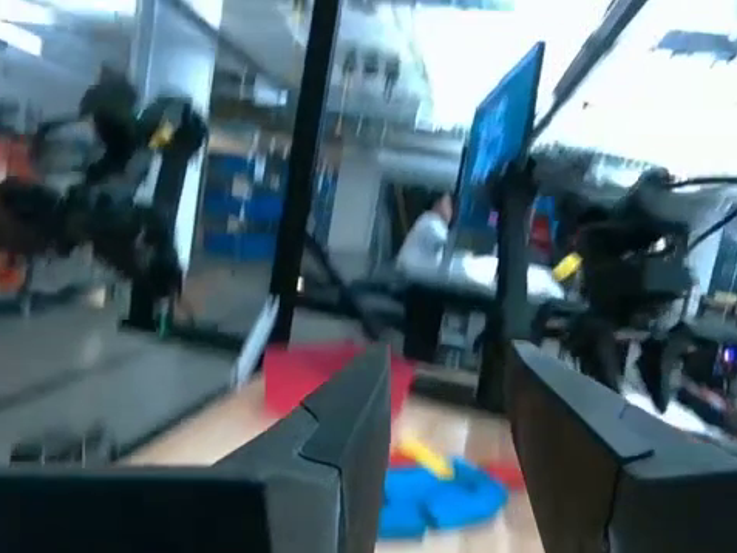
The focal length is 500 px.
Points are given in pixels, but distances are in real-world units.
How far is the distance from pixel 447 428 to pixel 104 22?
381.0 centimetres

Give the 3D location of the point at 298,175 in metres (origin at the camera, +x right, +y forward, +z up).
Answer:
(-0.105, 0.777, 0.155)

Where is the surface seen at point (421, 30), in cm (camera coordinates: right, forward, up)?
(40.0, 375.8, 186.2)

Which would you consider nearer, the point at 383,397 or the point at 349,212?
the point at 383,397

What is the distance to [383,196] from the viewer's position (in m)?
4.161

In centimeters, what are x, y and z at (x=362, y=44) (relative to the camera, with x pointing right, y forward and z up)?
(-4.3, 386.5, 179.2)

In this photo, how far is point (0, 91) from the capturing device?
3.037 metres

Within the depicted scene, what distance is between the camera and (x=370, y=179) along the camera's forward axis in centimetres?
412.6

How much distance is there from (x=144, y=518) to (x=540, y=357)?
7.4cm

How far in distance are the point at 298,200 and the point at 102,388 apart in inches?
84.24

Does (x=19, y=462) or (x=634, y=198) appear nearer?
(x=19, y=462)

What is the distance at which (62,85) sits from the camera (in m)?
3.288

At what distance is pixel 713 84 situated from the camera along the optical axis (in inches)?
123.61

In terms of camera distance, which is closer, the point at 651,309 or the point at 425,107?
the point at 651,309

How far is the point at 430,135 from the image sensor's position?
4.066m

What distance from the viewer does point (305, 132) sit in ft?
2.513

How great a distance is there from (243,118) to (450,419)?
12.924 feet

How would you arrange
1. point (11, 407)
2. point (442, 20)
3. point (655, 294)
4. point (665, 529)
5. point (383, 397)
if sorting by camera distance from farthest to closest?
point (442, 20)
point (11, 407)
point (655, 294)
point (383, 397)
point (665, 529)

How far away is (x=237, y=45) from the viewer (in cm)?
406.3

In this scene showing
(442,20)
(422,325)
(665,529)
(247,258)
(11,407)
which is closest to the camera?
(665,529)

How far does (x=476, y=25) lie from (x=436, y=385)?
141.79 inches

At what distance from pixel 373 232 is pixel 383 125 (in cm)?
86.7

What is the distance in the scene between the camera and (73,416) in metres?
2.148
